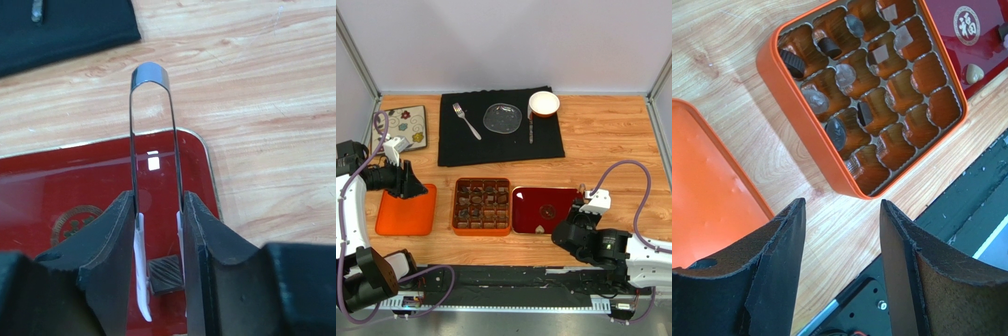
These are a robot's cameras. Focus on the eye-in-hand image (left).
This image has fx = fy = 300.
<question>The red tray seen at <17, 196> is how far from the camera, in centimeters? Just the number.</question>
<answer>28.3</answer>
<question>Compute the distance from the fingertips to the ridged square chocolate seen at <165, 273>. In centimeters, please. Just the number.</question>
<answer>10.1</answer>
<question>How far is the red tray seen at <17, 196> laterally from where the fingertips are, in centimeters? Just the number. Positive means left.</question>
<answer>13.2</answer>
